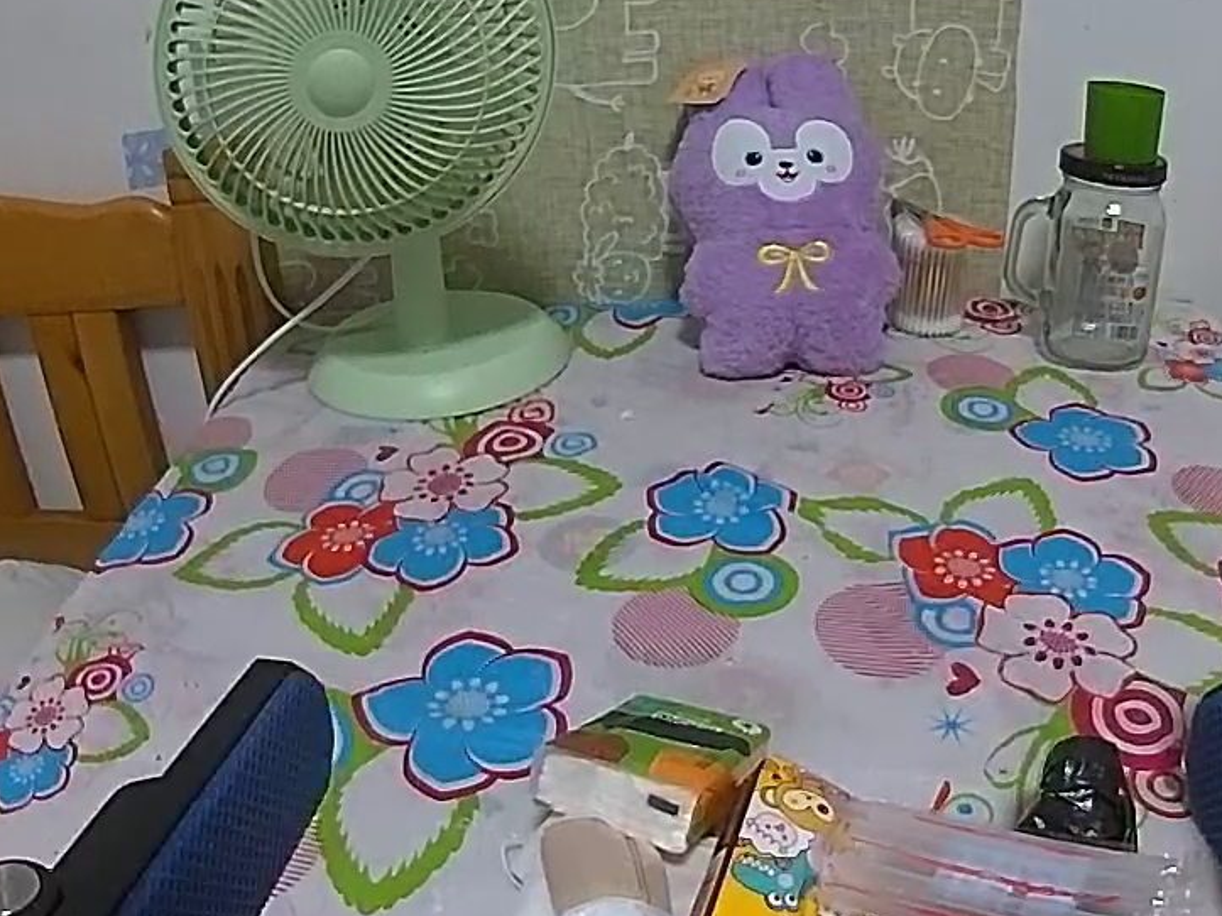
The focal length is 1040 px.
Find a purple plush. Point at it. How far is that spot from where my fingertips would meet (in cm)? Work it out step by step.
Where the fingertips would meet: at (753, 644), depth ≈ 13.1 cm
Purple plush: at (776, 173), depth ≈ 65.4 cm
Ahead = object depth − fingertip depth = 65.4 − 13.1 = 52.3 cm
Right of the fingertips ≈ 1.4 cm
Down from the fingertips ≈ -16.2 cm
Distance = √(ahead² + right² + down²) = √(52.3² + 1.4² + (-16.2)²) = 54.8 cm
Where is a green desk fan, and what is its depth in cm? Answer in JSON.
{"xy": [354, 49], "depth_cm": 47.1}
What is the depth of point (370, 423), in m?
0.598
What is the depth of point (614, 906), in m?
0.251
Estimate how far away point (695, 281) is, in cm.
66.1
